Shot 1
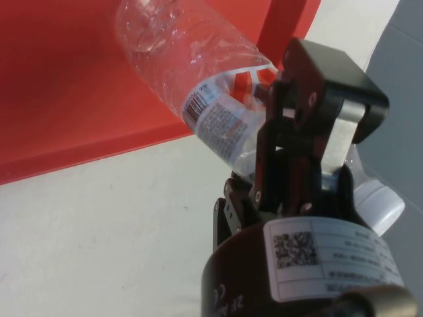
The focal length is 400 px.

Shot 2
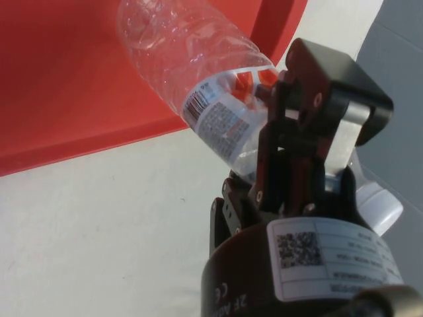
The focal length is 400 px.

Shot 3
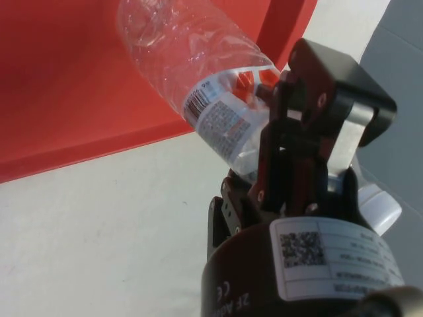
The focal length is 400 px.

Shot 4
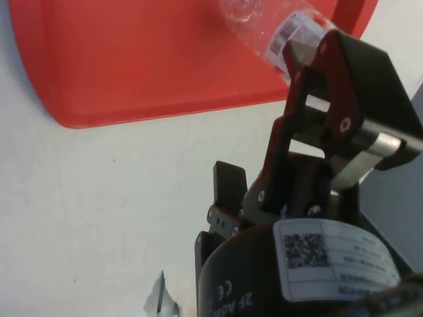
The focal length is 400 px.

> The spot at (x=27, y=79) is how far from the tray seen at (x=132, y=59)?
10.1 centimeters.
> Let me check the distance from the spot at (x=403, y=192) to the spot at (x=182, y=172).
122.0 centimeters.
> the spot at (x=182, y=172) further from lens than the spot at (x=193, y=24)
Yes.
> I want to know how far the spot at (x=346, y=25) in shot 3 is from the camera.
50.4 centimeters.
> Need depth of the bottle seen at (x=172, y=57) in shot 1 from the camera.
24.7 centimeters.
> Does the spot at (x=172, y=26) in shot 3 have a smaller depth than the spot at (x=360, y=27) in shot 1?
Yes.
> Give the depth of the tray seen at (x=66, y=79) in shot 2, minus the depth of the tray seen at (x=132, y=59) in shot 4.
-10.5 centimeters.
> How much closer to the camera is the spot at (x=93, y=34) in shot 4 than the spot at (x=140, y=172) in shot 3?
6.7 centimeters.
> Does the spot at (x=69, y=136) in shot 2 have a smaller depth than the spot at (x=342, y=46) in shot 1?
Yes.
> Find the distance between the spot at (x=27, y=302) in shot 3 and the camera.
48.2 centimeters.
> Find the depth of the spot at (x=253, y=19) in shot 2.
38.8 centimeters.
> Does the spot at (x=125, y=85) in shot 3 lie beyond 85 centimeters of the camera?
No.
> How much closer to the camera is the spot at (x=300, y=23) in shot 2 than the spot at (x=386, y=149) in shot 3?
95.0 centimeters.
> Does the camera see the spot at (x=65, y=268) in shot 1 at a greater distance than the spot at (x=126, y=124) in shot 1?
Yes.
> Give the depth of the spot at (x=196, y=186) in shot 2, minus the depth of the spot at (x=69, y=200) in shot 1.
13.8 centimeters.
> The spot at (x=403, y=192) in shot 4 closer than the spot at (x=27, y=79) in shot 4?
No.
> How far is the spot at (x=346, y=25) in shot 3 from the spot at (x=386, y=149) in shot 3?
99.5 centimeters.
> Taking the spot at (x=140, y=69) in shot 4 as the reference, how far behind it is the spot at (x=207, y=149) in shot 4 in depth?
13.3 centimeters.
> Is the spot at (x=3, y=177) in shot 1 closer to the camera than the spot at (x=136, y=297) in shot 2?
Yes.
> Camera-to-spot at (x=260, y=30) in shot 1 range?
39.9 centimeters.
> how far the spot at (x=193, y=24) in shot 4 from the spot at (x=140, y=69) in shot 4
7.1 centimeters.
